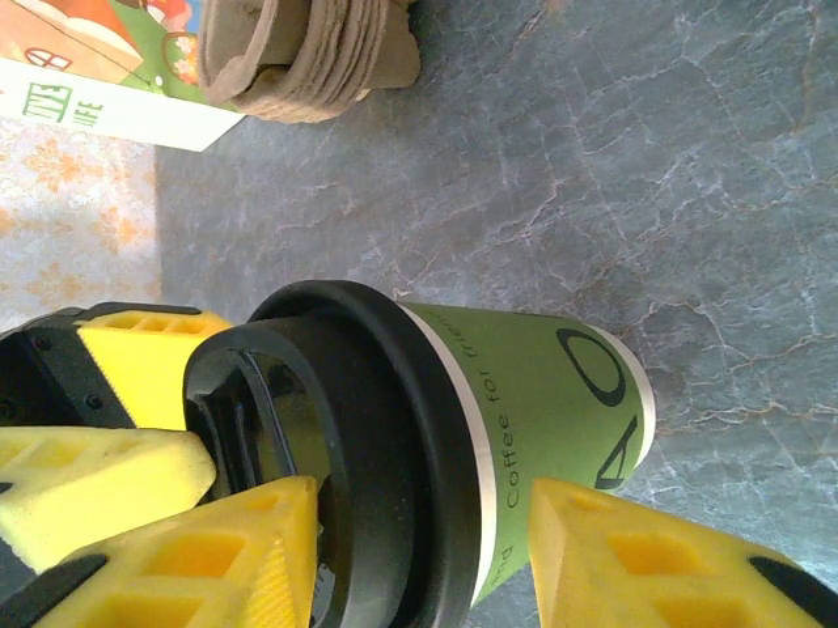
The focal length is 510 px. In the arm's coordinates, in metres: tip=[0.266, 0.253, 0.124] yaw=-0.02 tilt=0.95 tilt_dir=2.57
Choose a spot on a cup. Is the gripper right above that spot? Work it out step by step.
Cup: at (536, 394)
Where the gripper would land: (426, 502)
Offset right in the image ≈ -0.003 m
Offset up in the image ≈ 0.015 m
Image right, in the arm's axes = (cos(yaw), sin(yaw)) = (cos(-0.02), sin(-0.02)) = (1.000, -0.020)
Image up, in the arm's axes = (-sin(yaw), cos(yaw)) = (0.020, 1.000)
Move = offset right * image right + offset up * image up = -0.003 * (1.000, -0.020) + 0.015 * (0.020, 1.000) = (-0.003, 0.015) m
Target = tip + move = (0.266, 0.253) + (-0.003, 0.015) = (0.263, 0.268) m
Length of the move = sqrt((-0.003)^2 + 0.015^2) = 0.015 m
Lined up (within 0.02 m)? 0.015 < 0.02, so yes
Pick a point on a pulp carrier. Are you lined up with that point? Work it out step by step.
Pulp carrier: at (314, 60)
Where the gripper would land: (426, 502)
Offset right in the image ≈ -0.111 m
Offset up in the image ≈ 0.131 m
Image right, in the arm's axes = (cos(yaw), sin(yaw)) = (cos(-0.02), sin(-0.02)) = (1.000, -0.020)
Image up, in the arm's axes = (-sin(yaw), cos(yaw)) = (0.020, 1.000)
Move = offset right * image right + offset up * image up = -0.111 * (1.000, -0.020) + 0.131 * (0.020, 1.000) = (-0.108, 0.133) m
Target = tip + move = (0.266, 0.253) + (-0.108, 0.133) = (0.158, 0.386) m
Length of the move = sqrt((-0.108)^2 + 0.133^2) = 0.171 m
Lined up (within 0.02 m)? 0.171 >= 0.02, so no
